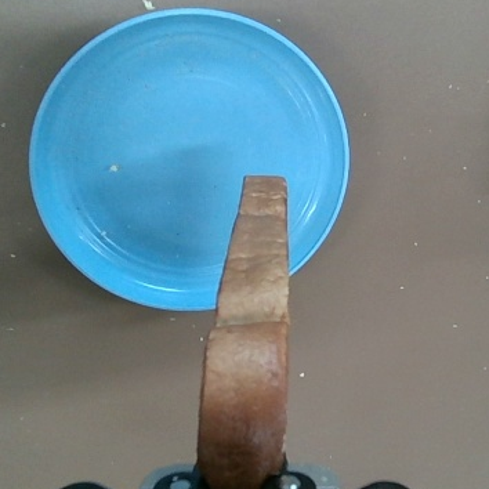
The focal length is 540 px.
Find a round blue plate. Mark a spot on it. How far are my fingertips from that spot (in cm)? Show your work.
Where the fingertips would meet: pixel (247, 441), depth ~ 16.4 cm
Round blue plate: pixel (183, 102), depth ~ 33.3 cm
Ahead = object depth - fingertip depth = 33.3 - 16.4 = 16.9 cm
Right of the fingertips ~ -5.1 cm
Down from the fingertips ~ -14.7 cm
Distance = sqrt(ahead**2 + right**2 + down**2) = sqrt(16.9**2 + (-5.1)**2 + (-14.7)**2) = 23.0 cm
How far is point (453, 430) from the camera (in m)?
0.551
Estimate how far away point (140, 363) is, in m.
0.416
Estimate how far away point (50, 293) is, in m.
0.371
